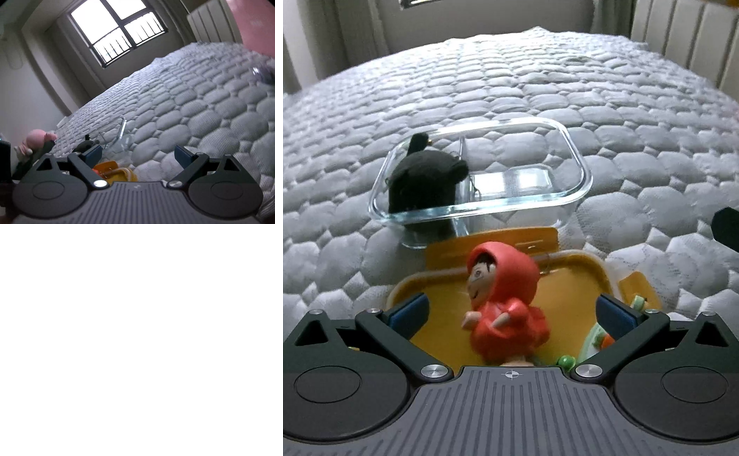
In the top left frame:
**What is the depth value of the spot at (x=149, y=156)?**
249 millimeters

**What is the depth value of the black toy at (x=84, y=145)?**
327 millimeters

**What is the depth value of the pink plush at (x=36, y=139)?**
846 millimeters

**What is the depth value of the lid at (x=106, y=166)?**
274 millimeters

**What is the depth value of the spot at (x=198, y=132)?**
227 millimeters

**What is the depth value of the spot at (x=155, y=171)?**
209 millimeters

